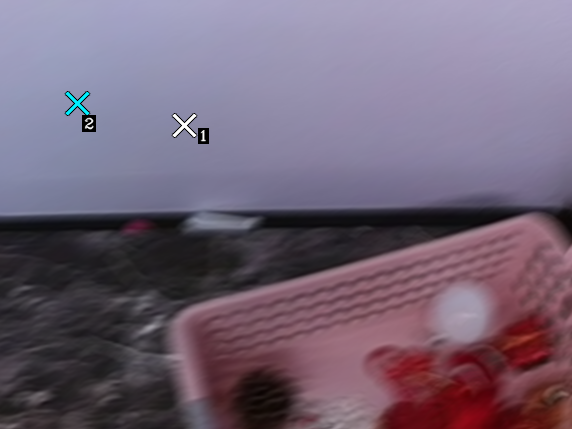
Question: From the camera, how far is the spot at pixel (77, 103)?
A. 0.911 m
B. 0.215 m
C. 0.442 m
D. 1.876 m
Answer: C

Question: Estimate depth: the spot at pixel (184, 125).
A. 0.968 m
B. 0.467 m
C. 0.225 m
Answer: B

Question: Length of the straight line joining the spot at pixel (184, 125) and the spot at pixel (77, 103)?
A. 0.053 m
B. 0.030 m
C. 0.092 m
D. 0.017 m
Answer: C

